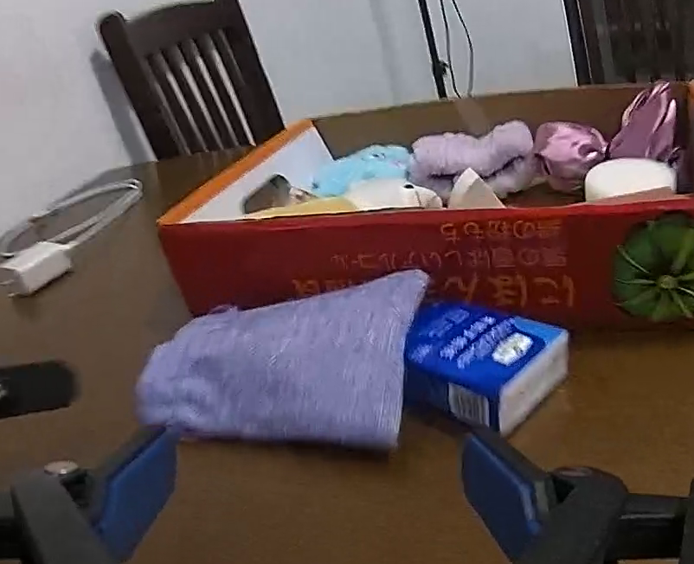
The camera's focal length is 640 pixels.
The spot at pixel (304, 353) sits 28.3 centimetres from the camera.
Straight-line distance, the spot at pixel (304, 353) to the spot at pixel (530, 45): 181.2 centimetres.
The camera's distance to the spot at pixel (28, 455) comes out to 31.5 centimetres.
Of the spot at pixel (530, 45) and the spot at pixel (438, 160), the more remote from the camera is the spot at pixel (530, 45).
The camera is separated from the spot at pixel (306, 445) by 27.8 centimetres.
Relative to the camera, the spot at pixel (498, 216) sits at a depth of 28.4 centimetres.
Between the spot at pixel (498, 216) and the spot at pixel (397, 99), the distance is 185.5 centimetres.
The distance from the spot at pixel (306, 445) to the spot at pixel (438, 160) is 25.7 centimetres.
